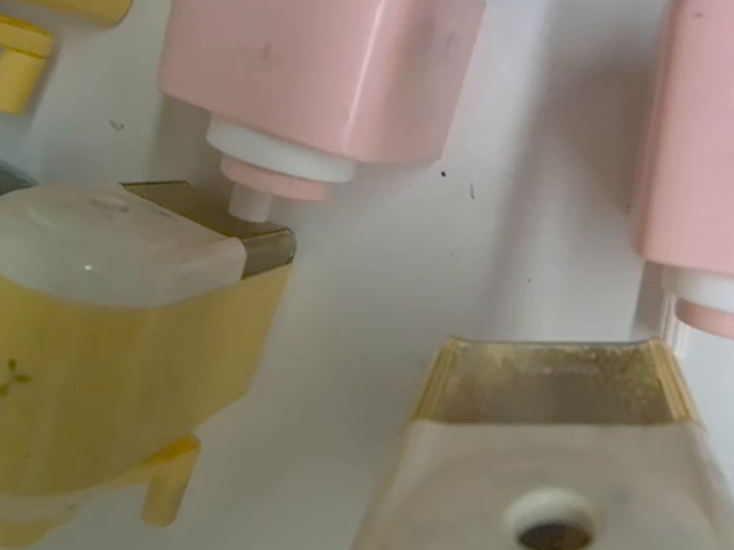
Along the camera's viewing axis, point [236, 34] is 0.156 metres out.
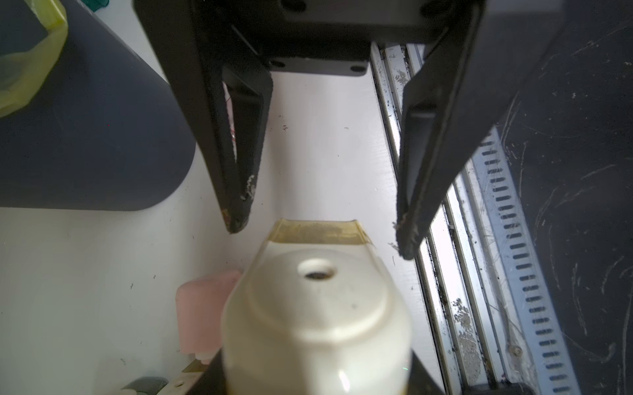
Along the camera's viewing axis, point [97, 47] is 0.185 metres out.
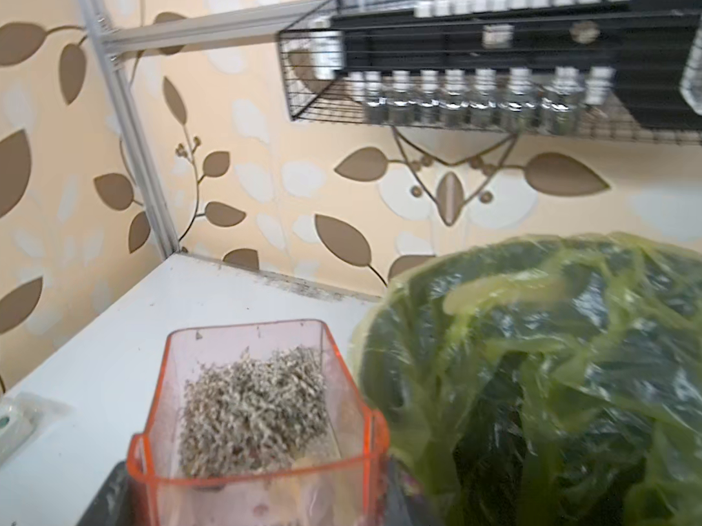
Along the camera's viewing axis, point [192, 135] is 0.734 metres out.
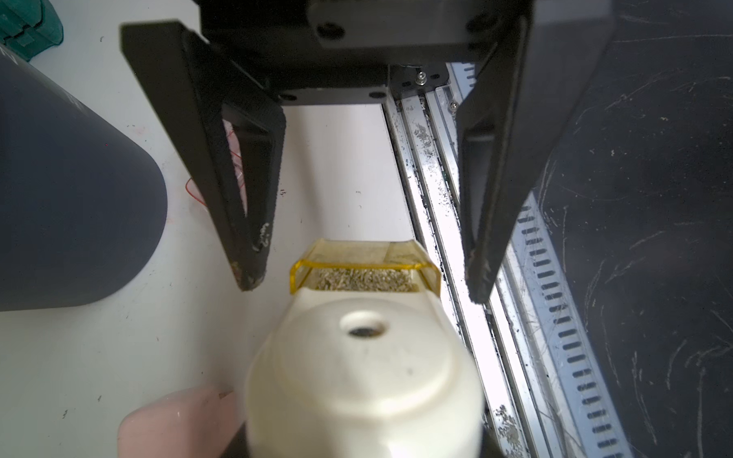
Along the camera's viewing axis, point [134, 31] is 0.068 metres out.
